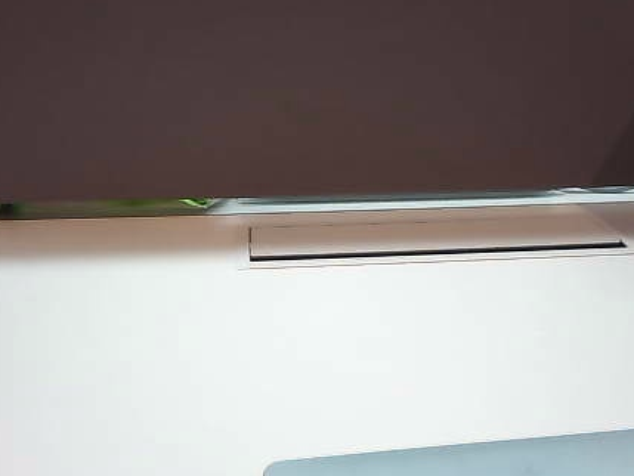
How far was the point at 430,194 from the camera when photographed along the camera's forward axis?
750 millimetres

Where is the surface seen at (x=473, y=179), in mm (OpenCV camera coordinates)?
(174, -65, 746)

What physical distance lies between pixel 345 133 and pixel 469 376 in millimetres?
345

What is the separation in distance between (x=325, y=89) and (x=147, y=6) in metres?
0.185

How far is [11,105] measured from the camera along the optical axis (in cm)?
67.4

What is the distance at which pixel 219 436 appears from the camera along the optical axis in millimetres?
385

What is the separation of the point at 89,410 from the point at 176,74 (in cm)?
37.5

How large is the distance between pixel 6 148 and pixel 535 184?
1.839 ft

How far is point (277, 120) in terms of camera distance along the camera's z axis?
0.702 meters

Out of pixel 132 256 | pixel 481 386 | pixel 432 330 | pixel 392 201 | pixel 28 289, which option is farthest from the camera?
pixel 392 201

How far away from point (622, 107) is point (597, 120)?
0.094ft

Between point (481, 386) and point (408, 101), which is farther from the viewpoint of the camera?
point (408, 101)

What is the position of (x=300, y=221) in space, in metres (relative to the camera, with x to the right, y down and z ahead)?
(-0.018, -0.018, 0.730)

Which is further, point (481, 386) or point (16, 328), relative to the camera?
point (16, 328)

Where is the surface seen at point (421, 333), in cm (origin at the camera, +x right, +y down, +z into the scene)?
(7.9, 7.2, 49.8)

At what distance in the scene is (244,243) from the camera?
0.669 metres

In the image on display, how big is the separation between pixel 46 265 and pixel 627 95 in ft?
2.008

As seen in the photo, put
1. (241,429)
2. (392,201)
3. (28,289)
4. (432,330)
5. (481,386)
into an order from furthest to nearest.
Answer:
(392,201) > (28,289) > (432,330) > (481,386) > (241,429)

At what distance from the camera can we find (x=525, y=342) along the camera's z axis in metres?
0.485

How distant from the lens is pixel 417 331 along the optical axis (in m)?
0.500

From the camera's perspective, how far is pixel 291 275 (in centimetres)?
59.6

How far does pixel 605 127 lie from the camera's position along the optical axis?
734 millimetres

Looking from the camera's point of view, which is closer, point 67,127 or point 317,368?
point 317,368
